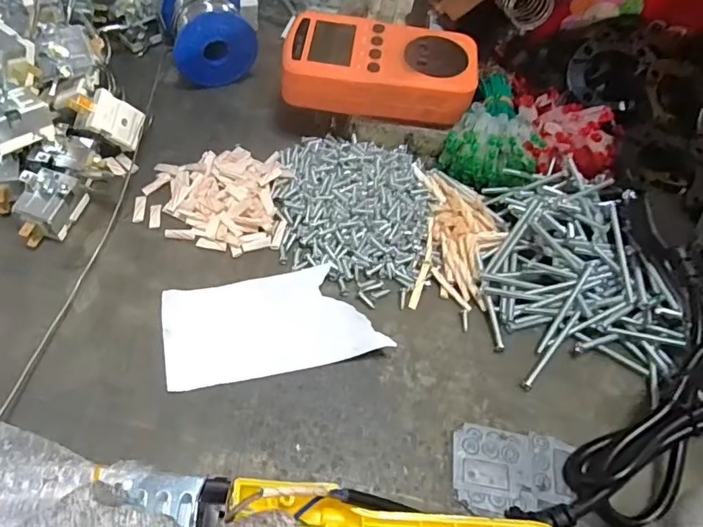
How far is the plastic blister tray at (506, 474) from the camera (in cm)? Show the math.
Endpoints: (452, 449), (574, 449)
Actual size: about 6.4 cm
Size in pixels = 574 - 452 = 122 px
Focal length: about 510 px
Depth = focal length * actual size / size in pixels = 510 * 6.4 / 122 = 26.8 cm
